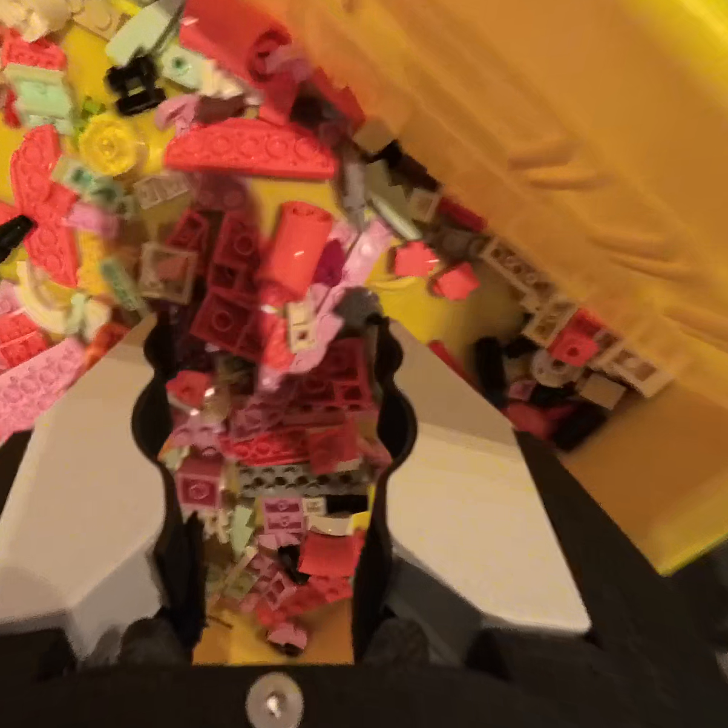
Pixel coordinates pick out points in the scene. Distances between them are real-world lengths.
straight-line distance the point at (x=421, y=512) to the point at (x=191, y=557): 128 millimetres.
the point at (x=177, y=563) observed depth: 68 millimetres.
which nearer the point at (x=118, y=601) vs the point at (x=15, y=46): The point at (x=118, y=601).
